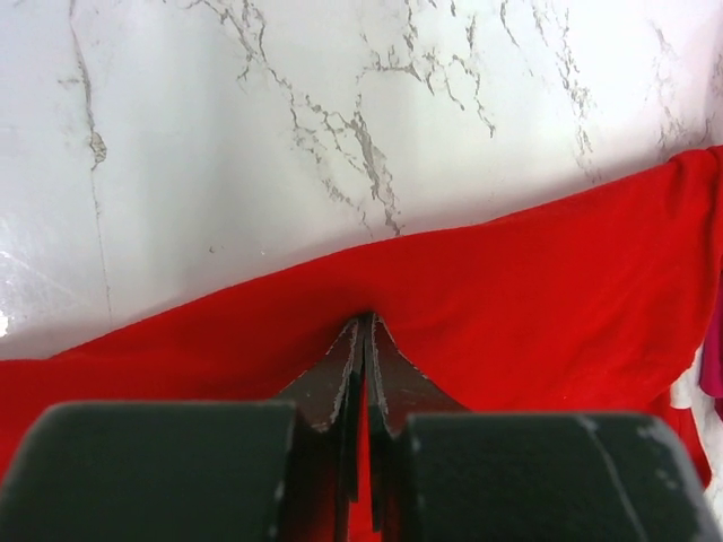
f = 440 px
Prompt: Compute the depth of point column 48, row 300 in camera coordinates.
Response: 11.2 centimetres

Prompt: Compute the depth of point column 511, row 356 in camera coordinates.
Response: 18.3 centimetres

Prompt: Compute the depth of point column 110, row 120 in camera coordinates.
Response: 11.0 centimetres

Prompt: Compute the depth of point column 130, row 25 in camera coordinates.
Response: 10.8 centimetres

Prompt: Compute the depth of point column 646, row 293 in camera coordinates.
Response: 21.8 centimetres

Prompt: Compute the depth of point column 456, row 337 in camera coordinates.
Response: 16.6 centimetres

